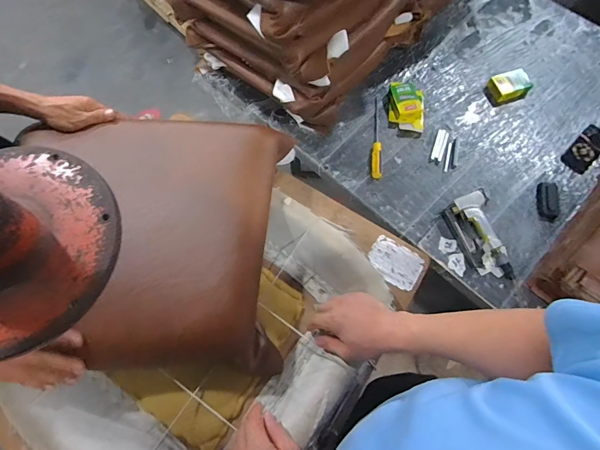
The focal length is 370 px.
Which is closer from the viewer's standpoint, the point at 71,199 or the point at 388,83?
the point at 71,199

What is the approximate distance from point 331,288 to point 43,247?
1.668ft

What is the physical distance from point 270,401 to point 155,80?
212.3cm

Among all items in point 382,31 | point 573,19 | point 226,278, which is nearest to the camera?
point 226,278

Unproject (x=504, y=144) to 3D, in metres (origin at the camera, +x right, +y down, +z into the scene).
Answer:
(0.605, -0.239, 1.109)

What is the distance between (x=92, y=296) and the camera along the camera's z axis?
0.237 meters

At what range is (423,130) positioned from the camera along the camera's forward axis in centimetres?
113.7

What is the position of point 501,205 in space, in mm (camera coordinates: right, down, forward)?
(571, -54, 1060)

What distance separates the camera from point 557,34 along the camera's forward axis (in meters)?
1.256

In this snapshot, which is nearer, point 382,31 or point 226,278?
point 226,278

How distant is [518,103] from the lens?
115.7cm

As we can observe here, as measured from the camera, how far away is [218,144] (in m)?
0.654

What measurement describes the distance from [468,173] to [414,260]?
1.696 ft

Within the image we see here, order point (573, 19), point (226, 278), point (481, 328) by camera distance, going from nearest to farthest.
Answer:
point (481, 328), point (226, 278), point (573, 19)

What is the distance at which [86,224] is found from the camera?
0.250 metres

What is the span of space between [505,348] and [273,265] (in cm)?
39.6

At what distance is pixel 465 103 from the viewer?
3.877 ft

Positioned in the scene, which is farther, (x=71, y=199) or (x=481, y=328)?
(x=481, y=328)

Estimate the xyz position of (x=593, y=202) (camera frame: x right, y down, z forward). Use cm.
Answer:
(79.6, -6.0, 101.6)

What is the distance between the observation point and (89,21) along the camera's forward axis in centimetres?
224.5

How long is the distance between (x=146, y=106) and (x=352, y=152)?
1627 millimetres

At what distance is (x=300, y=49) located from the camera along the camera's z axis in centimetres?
83.6

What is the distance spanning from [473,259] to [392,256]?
0.409 metres
